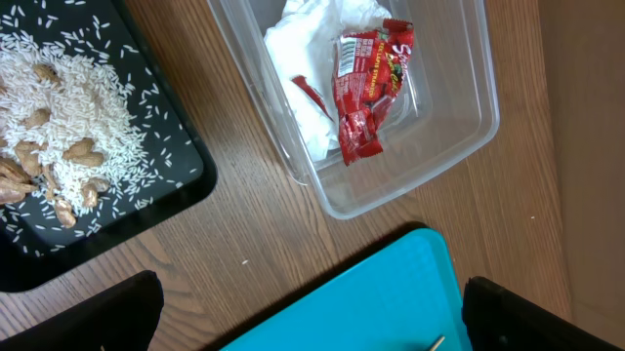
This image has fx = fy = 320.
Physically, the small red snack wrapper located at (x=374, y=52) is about 11.4 cm in length.
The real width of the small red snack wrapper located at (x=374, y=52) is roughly 6.0 cm.
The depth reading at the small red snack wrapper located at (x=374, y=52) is 26.7 cm.
